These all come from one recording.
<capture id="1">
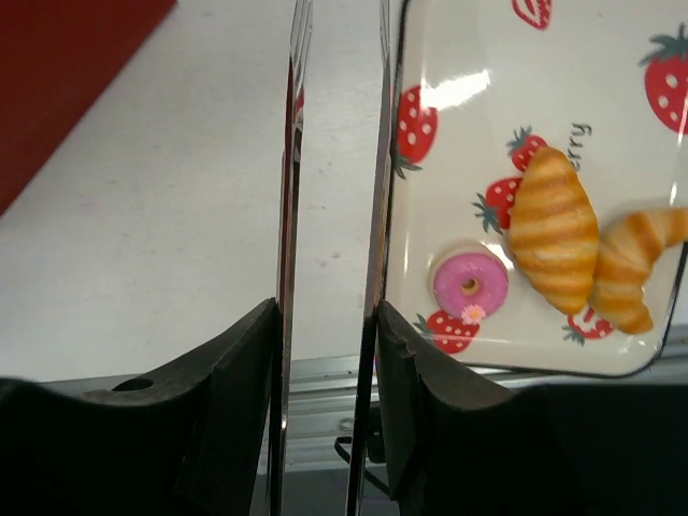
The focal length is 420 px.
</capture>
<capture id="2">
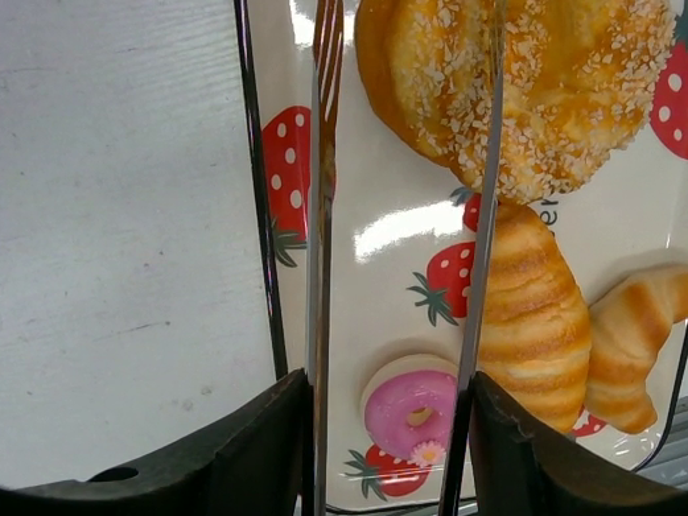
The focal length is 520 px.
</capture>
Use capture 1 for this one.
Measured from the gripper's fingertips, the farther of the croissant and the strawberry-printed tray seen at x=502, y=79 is the strawberry-printed tray.
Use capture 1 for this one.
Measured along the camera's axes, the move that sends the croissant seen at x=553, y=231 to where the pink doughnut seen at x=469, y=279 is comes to 5.6 centimeters to the left, 3.9 centimeters down and 3.7 centimeters forward.
